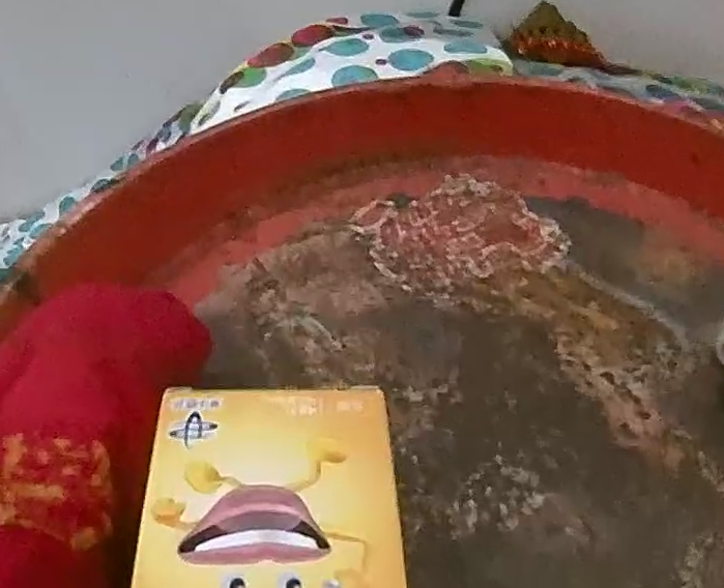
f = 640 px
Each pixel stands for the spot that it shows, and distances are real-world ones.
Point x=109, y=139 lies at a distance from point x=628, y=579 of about 53.9 centimeters.
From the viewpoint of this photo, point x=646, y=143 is 25.5 centimeters away.
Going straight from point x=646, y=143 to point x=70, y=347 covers 23.9 centimeters.
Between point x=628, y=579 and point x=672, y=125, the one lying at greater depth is point x=672, y=125.
